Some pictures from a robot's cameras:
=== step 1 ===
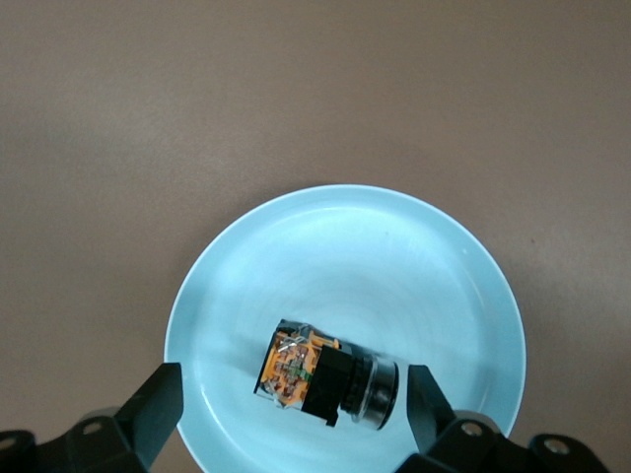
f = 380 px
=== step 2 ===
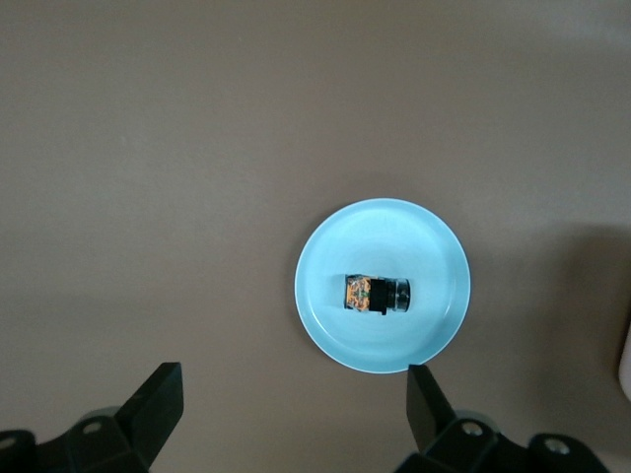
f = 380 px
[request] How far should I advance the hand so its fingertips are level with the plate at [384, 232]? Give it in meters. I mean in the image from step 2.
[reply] The fingertips would come level with the plate at [384, 232] after a forward move of 0.254 m.
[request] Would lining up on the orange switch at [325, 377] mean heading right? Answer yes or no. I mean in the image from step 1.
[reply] Yes
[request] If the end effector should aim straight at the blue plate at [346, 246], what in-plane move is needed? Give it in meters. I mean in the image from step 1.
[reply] The lateral and vertical move bringing the gripper in line with the blue plate at [346, 246] is 0.025 m to the right and 0.055 m up.
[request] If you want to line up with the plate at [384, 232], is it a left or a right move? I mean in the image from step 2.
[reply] To grasp the plate at [384, 232], the jaws have to slide right.
